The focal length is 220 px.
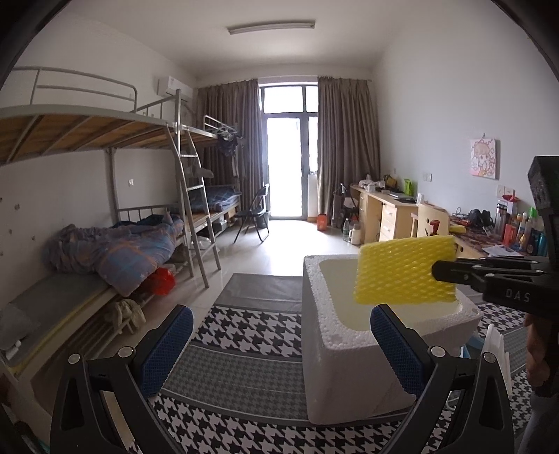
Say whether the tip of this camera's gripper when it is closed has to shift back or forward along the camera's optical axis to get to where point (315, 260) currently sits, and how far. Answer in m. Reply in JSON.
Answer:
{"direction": "forward", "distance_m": 0.155}

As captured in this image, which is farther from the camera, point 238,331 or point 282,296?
point 282,296

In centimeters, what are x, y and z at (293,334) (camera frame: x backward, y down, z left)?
(-36.9, 16.7, -2.2)

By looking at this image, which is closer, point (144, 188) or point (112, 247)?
point (112, 247)

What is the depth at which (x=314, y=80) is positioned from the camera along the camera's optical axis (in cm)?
308.7

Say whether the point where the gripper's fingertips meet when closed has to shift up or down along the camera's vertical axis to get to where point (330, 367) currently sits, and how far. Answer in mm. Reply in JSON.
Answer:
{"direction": "down", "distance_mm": 62}

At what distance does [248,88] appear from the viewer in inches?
125.71

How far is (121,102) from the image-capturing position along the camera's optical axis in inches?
65.40

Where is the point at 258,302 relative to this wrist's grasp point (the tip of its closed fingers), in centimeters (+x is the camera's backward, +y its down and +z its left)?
(-33.7, 9.7, 5.1)

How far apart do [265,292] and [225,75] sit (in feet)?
14.393

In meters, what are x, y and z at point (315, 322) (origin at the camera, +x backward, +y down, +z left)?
(-0.187, 0.073, -0.031)

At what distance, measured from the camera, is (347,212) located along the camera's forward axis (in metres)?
3.176

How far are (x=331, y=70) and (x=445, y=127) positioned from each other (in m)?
2.674

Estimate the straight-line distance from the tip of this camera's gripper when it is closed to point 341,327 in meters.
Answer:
0.066

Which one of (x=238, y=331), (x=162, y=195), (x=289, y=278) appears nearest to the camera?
(x=238, y=331)

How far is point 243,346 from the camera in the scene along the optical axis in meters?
0.340

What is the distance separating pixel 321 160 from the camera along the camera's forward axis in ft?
11.571

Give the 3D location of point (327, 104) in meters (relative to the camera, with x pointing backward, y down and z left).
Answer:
(-3.187, -2.460, -0.823)

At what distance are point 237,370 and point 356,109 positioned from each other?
162.75 inches

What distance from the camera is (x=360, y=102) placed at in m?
3.107

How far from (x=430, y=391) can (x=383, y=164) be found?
3901 mm

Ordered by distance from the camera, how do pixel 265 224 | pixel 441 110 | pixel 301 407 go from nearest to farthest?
pixel 301 407, pixel 441 110, pixel 265 224

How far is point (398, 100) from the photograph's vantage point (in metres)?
2.261

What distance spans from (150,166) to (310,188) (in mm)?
2765

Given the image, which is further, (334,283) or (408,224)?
(408,224)

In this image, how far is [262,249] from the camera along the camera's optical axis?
2791 mm

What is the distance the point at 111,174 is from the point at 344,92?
3863 mm
